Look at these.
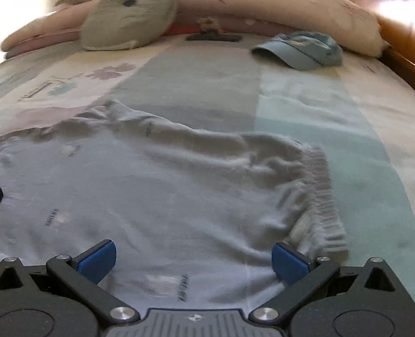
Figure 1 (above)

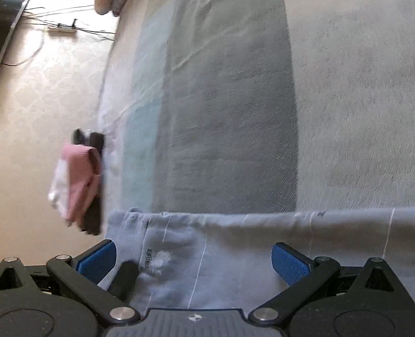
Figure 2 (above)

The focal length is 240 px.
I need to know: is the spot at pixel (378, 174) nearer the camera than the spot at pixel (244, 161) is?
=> Yes
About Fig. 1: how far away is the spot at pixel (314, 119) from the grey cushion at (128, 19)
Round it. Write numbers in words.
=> Twenty-four inches
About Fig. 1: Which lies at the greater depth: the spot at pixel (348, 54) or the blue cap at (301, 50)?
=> The spot at pixel (348, 54)
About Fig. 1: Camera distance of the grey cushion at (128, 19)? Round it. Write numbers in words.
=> Twenty-three inches
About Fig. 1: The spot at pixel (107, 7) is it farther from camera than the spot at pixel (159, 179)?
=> Yes
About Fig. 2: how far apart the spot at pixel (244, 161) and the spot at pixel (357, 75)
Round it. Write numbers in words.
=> Four inches
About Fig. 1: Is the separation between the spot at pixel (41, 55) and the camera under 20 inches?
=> No
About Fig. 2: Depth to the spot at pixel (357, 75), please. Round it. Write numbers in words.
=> Five inches
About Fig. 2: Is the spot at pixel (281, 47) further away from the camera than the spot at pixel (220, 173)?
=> No
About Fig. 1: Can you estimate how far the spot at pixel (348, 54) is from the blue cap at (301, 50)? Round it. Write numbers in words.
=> Thirteen inches
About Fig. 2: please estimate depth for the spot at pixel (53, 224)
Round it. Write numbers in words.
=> Forty-eight inches
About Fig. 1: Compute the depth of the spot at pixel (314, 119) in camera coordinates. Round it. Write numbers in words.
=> Twelve inches
